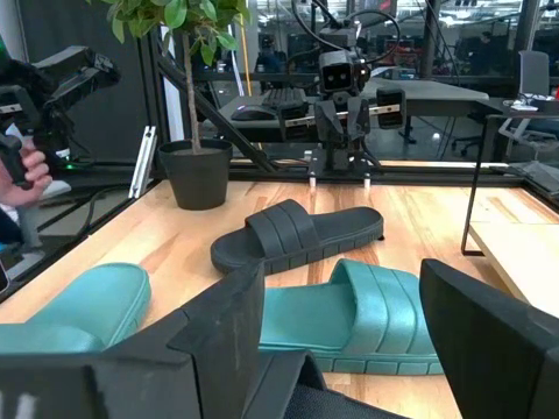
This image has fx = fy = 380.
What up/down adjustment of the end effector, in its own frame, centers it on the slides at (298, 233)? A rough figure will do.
Down: 0.13m.
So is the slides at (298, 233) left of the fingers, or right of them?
Left.
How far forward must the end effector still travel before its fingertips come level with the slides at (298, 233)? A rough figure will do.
0.32m.
